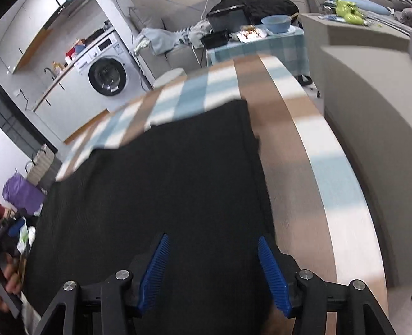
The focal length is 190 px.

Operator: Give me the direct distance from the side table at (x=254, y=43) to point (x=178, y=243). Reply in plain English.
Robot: The direct distance between the side table at (x=254, y=43) and point (x=178, y=243) works out to 116.7 centimeters.
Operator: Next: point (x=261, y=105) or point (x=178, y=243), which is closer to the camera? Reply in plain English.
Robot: Depth-wise, of point (x=261, y=105) and point (x=178, y=243), the nearer is point (x=178, y=243).
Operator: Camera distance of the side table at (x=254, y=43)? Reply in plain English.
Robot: From where the picture was taken, the side table at (x=254, y=43) is about 93.8 centimeters away.
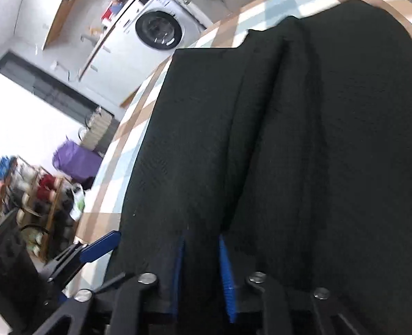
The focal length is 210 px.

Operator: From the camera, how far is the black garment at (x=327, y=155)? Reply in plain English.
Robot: The estimated depth of the black garment at (x=327, y=155) from the camera is 11.8 centimeters.
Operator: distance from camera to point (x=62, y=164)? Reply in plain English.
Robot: Judging by eye, point (x=62, y=164) is 149.0 centimeters from the camera.
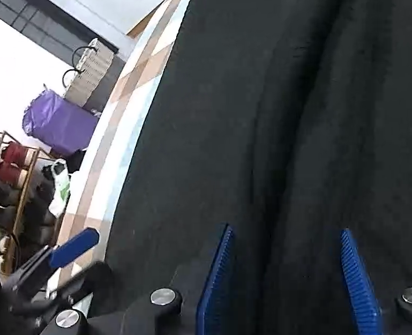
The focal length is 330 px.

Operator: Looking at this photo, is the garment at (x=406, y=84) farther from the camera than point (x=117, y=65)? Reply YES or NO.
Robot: NO
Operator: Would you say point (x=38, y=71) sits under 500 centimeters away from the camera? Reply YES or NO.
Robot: YES
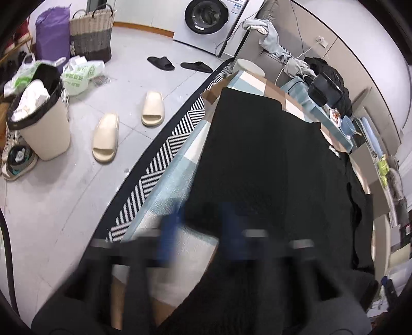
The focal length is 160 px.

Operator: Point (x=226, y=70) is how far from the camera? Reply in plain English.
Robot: Relative to the camera, point (x=226, y=70) sits at a depth of 164.1 centimeters.
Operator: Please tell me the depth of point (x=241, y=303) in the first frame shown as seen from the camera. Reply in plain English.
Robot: Point (x=241, y=303) in the first frame shown has a depth from the camera of 11.8 centimeters.
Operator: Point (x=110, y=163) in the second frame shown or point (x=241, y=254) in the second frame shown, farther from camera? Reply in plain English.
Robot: Of point (x=110, y=163) in the second frame shown and point (x=241, y=254) in the second frame shown, the one farther from the camera is point (x=110, y=163) in the second frame shown.
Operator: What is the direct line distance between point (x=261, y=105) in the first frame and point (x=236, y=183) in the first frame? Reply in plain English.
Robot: The actual distance between point (x=261, y=105) in the first frame and point (x=236, y=183) in the first frame is close to 15.5 centimeters.
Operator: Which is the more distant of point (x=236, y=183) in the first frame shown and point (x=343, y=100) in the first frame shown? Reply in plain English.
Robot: As for point (x=236, y=183) in the first frame shown and point (x=343, y=100) in the first frame shown, the farther away is point (x=343, y=100) in the first frame shown.
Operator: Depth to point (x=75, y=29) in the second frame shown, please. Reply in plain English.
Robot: Looking through the camera, point (x=75, y=29) in the second frame shown is about 223.7 centimeters away.
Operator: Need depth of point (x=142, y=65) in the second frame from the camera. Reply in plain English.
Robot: The z-distance from the camera to point (x=142, y=65) in the second frame is 257.8 centimeters.
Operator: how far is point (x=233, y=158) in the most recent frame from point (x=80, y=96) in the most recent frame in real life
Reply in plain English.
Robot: Between point (x=80, y=96) in the most recent frame and point (x=233, y=158) in the most recent frame, the distance is 124.4 centimeters.
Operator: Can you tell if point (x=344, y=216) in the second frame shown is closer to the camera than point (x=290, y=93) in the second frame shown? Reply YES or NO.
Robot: YES
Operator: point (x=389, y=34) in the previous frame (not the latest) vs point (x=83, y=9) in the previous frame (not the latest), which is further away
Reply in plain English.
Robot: Between point (x=389, y=34) in the previous frame (not the latest) and point (x=83, y=9) in the previous frame (not the latest), the more distant from the lens is point (x=83, y=9) in the previous frame (not the latest).
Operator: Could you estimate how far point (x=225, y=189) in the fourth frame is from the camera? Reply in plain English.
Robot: Looking through the camera, point (x=225, y=189) in the fourth frame is about 15.5 centimeters away.
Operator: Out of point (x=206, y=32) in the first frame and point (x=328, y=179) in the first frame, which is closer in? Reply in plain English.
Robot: Measured from the camera, the closer of point (x=206, y=32) in the first frame and point (x=328, y=179) in the first frame is point (x=328, y=179) in the first frame.
